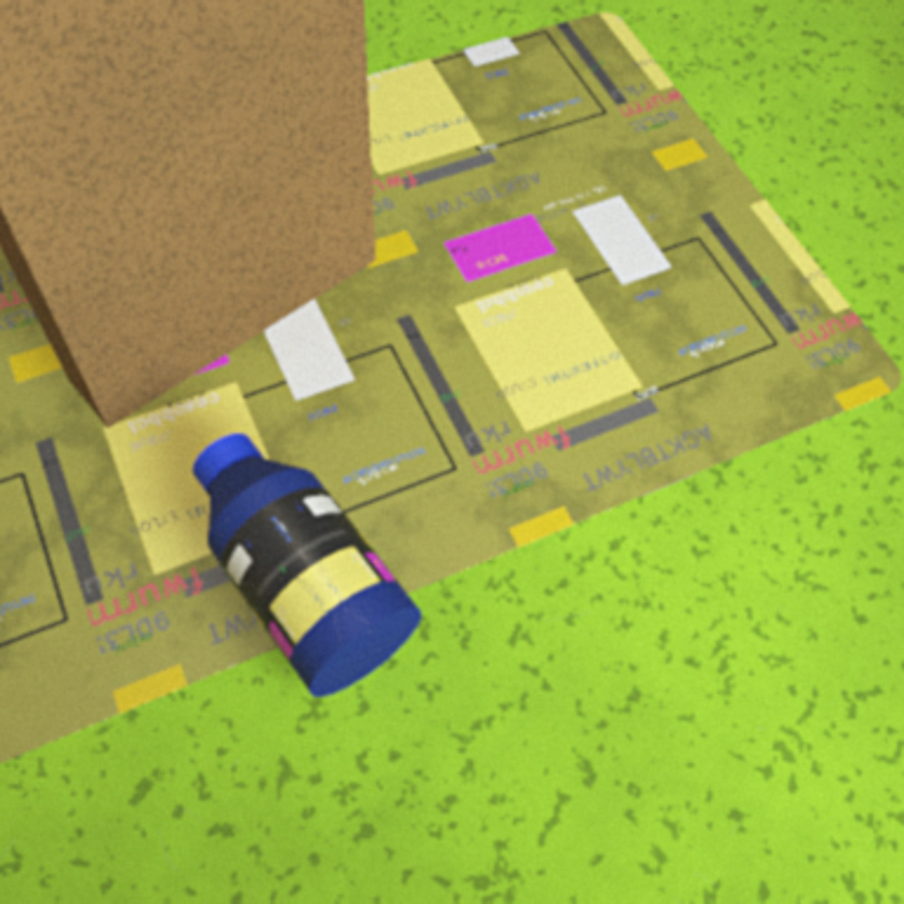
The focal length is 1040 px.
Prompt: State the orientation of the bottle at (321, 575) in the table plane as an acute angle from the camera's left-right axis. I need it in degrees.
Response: 53

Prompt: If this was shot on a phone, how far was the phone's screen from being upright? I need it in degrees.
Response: 60

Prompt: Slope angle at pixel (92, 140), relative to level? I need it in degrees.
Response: 90

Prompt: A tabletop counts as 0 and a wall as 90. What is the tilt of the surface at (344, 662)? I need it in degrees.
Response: 90

